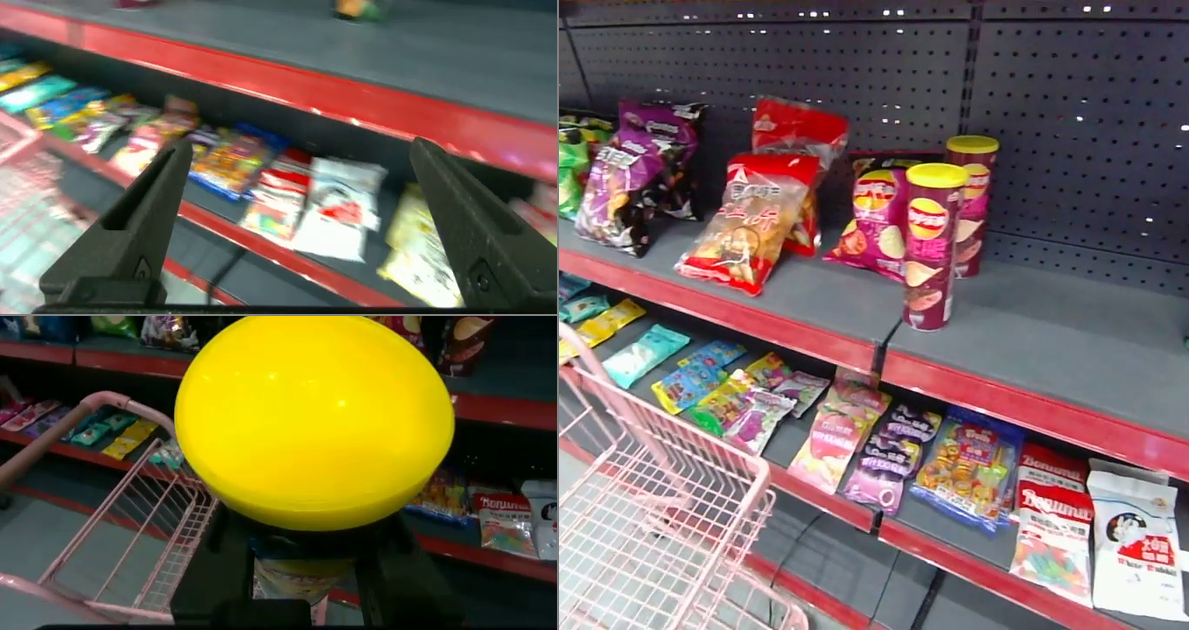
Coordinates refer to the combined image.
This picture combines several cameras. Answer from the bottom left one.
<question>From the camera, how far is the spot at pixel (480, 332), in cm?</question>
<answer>46.7 cm</answer>
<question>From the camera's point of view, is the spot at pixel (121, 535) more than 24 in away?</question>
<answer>yep</answer>
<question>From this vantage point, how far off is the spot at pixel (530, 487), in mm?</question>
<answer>780 mm</answer>
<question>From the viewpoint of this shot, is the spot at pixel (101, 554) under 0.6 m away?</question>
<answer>nope</answer>
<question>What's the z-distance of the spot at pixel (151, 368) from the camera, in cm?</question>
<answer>68.1 cm</answer>
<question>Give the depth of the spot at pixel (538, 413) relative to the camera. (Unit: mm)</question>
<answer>456 mm</answer>
